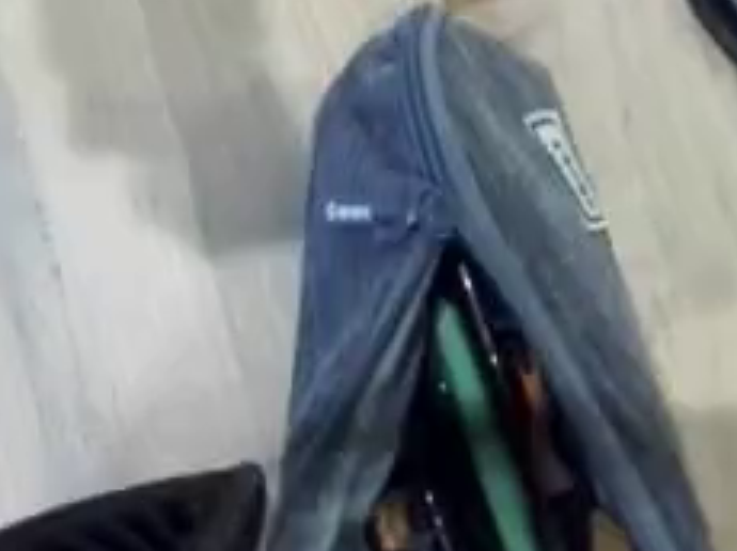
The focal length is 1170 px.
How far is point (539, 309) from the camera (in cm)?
27.9
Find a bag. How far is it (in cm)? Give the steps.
Position in the image: (450, 184)
Edges: (290, 419), (668, 414)
Span in pixels = √((668 − 290)² + (419 − 414)²) = 378 px
Physical span ≈ 9.6 cm
Distance = focal length × physical span / span in pixels = 1170 × 9.6 / 378 = 29.7 cm
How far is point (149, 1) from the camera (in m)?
0.366
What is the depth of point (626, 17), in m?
0.371
